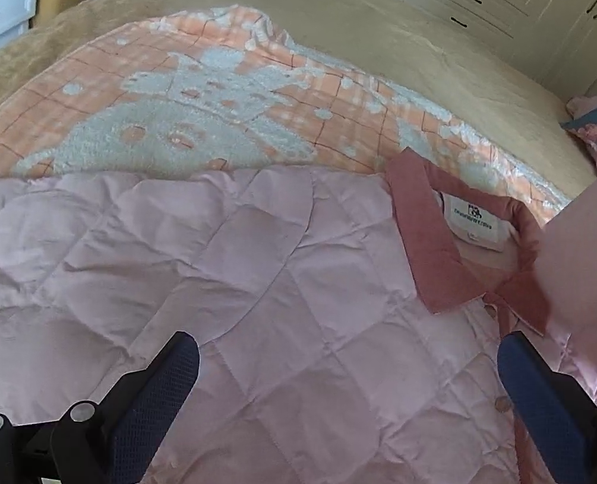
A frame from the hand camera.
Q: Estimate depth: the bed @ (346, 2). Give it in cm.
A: 89.7 centimetres
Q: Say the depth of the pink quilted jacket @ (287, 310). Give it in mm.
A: 239 millimetres
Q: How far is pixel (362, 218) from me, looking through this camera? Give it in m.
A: 0.317 metres
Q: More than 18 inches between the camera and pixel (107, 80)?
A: No
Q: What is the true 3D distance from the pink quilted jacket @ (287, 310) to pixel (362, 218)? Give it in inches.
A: 4.7 inches
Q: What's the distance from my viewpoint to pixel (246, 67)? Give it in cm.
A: 45.7 centimetres
